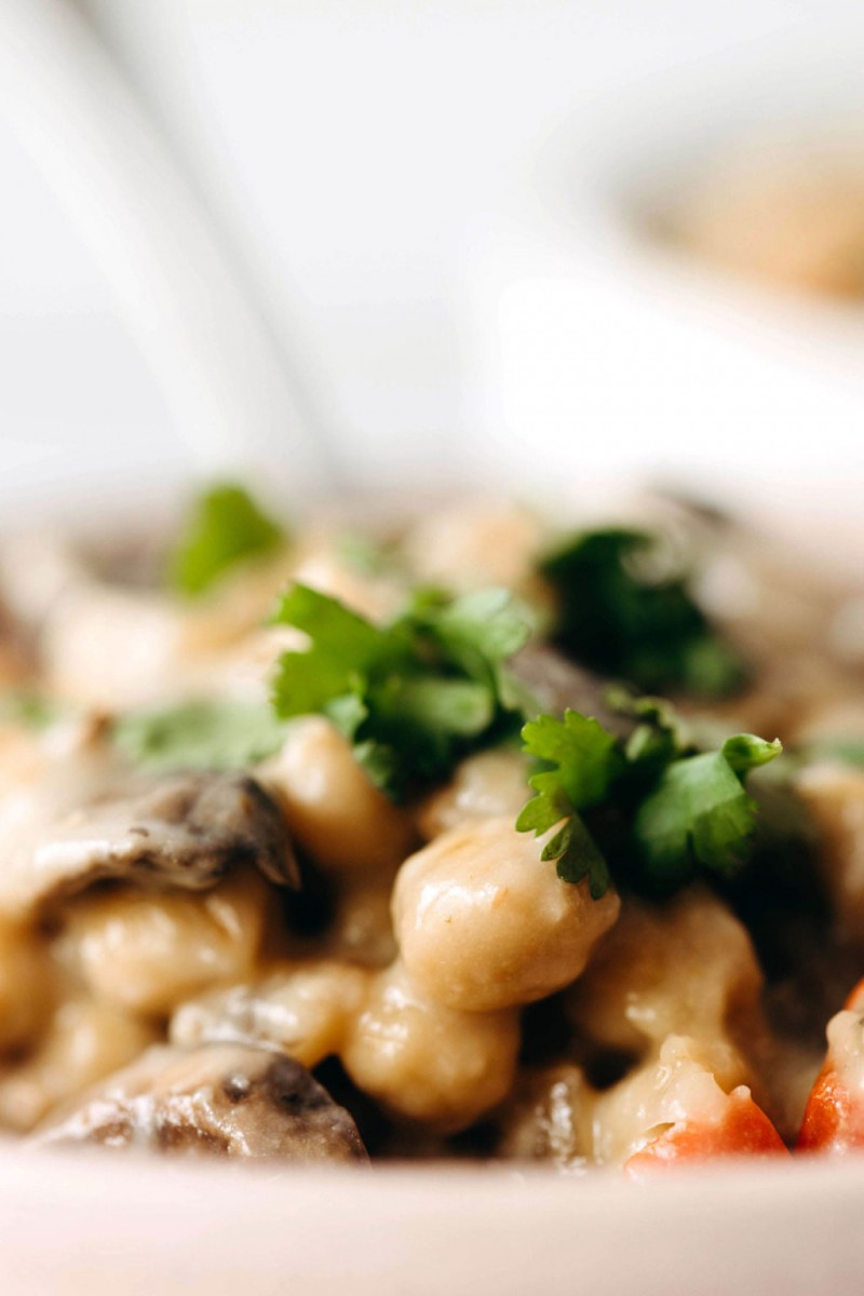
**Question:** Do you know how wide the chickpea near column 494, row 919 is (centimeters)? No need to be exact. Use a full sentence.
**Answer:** Measured across, the chickpea near column 494, row 919 comes to 1 cm.

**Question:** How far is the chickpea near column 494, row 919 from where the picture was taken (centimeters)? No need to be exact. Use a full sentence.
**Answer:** From the lens, the chickpea near column 494, row 919 is about 13 cm away.

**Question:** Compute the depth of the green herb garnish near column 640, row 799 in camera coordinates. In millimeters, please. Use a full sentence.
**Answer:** From the viewpoint of this photo, the green herb garnish near column 640, row 799 is 146 mm away.

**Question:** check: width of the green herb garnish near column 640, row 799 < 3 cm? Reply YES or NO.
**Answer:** YES

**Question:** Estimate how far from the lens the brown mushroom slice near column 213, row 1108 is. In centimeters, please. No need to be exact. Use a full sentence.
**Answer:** The camera is separated from the brown mushroom slice near column 213, row 1108 by 14 cm.

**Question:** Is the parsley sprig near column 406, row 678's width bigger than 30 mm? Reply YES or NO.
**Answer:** NO

